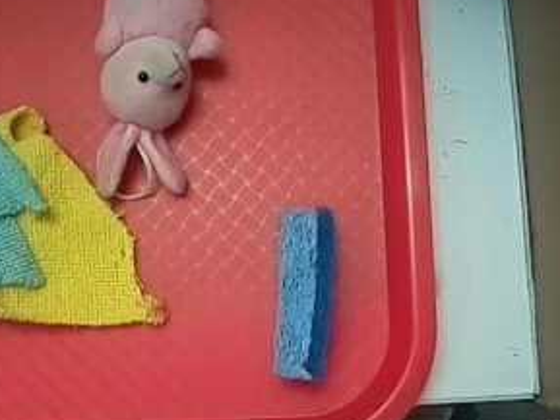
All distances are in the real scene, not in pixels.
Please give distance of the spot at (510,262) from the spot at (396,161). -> approximately 72 mm
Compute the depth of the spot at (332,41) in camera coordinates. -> approximately 310 mm
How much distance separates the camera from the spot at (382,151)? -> approximately 300 mm
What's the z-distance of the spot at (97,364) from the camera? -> approximately 281 mm
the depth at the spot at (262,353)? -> approximately 283 mm
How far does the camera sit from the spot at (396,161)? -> approximately 292 mm
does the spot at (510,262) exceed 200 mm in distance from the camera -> yes
